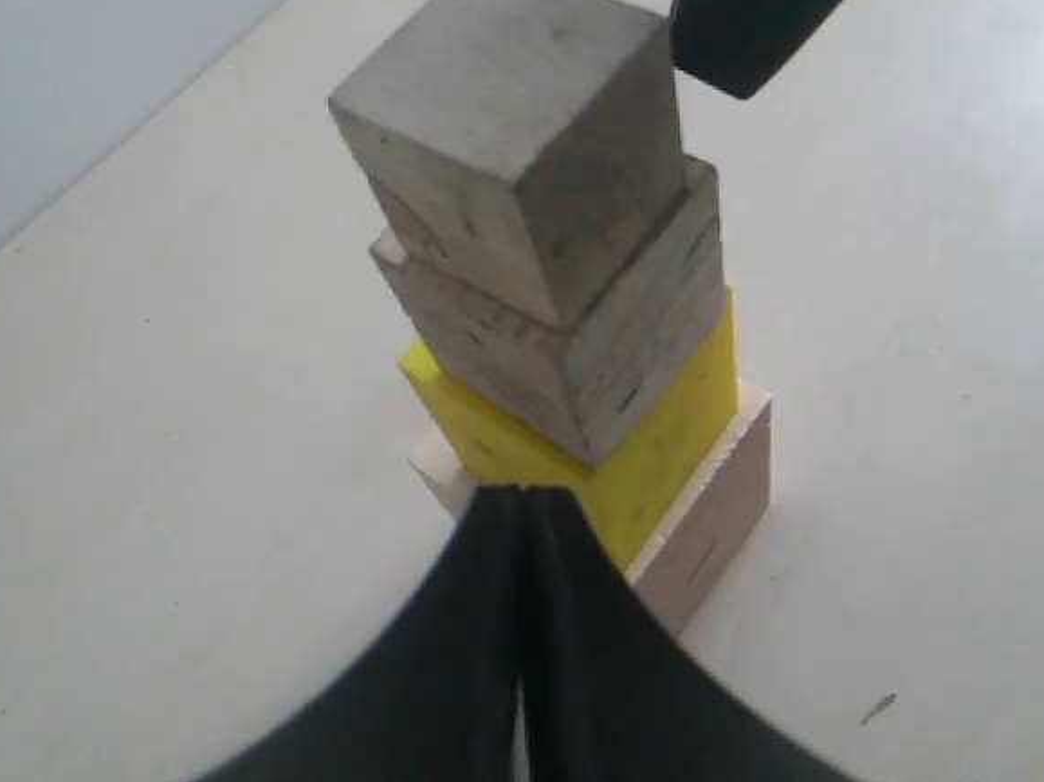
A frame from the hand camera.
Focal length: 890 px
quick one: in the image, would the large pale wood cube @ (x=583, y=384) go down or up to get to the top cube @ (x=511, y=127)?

up

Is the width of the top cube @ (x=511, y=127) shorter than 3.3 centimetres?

nope

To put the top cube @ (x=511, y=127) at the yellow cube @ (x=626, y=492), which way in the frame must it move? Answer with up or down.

down

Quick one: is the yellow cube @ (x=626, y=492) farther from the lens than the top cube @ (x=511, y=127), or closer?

farther

